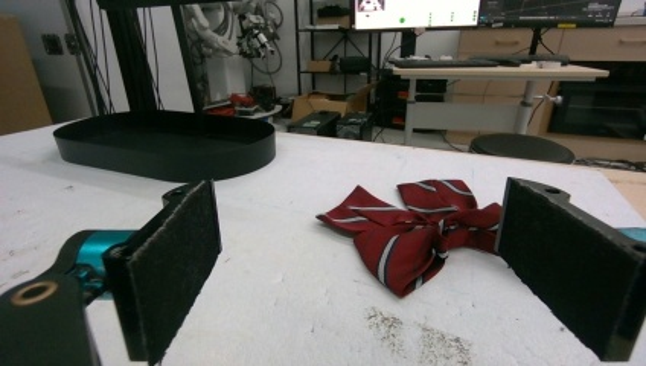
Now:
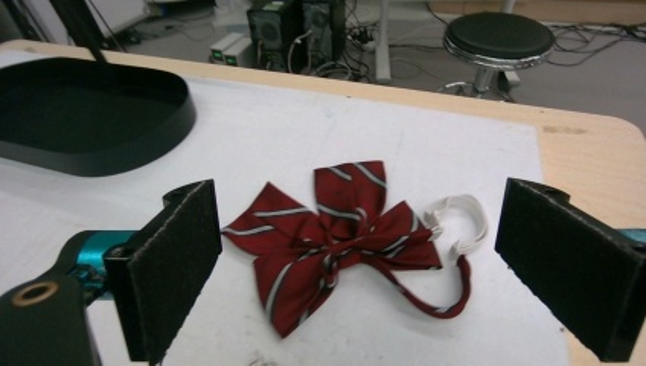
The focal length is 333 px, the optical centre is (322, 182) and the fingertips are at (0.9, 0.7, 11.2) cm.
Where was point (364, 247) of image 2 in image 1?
[471, 224]
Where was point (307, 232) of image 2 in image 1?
[405, 218]
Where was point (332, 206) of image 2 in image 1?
[423, 206]
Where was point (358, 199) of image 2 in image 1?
[448, 201]
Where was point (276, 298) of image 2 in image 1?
[387, 262]
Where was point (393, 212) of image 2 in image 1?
[489, 208]
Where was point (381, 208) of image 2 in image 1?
[474, 206]
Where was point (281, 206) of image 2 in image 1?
[372, 204]
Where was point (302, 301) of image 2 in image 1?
[415, 266]
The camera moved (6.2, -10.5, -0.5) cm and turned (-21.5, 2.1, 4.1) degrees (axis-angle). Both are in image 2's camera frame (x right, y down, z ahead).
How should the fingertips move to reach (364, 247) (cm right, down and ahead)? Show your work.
Same point in image 1: (471, 224)
Lens distortion: small
With the camera's turn undone = (471, 224) rotated by (21.5, -2.1, -4.1) degrees = (459, 87)
Shift in y = 87 - 247 = -160 px
Pixels from centre = 87 - 182 = -95 px
Depth = (focal length * move down - pixels from centre * move ahead) / shift = (333 * (-10.5) - (-95) * (-0.5)) / (-160) = (-3496.5 - 47.5) / (-160) = -3544 / (-160) = 22.1 cm
Right of the camera = (x - centre x) * depth / focal length = (364 - 322) * 22.1 / 333 = 2.8 cm
Down from the camera = (y - centre y) * depth / focal length = (247 - 182) * 22.1 / 333 = 4.3 cm
Offset = (right, down, depth) - fingertips = (2.8, 4.3, 22.1) - (0.9, 0.7, 11.2) = (1.9, 3.6, 10.9) cm
Between the fingers? no
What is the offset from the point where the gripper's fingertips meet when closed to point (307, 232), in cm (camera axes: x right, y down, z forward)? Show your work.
Same point in image 1: (405, 218)
Lens distortion: small
With the camera's turn undone = (405, 218) rotated by (21.5, -2.1, -4.1) degrees = (392, 85)
Shift in y = 85 - 232 = -147 px
Pixels from centre = 85 - 182 = -97 px
Depth = (focal length * move down - pixels from centre * move ahead) / shift = (333 * (-10.5) - (-97) * (-0.5)) / (-147) = (-3496.5 - 48.5) / (-147) = -3545 / (-147) = 24.1 cm
Right of the camera = (x - centre x) * depth / focal length = (307 - 322) * 24.1 / 333 = -1.1 cm
Down from the camera = (y - centre y) * depth / focal length = (232 - 182) * 24.1 / 333 = 3.6 cm
Offset = (right, down, depth) - fingertips = (-1.1, 3.6, 24.1) - (0.9, 0.7, 11.2) = (-2.0, 2.9, 12.9) cm
Between the fingers? no
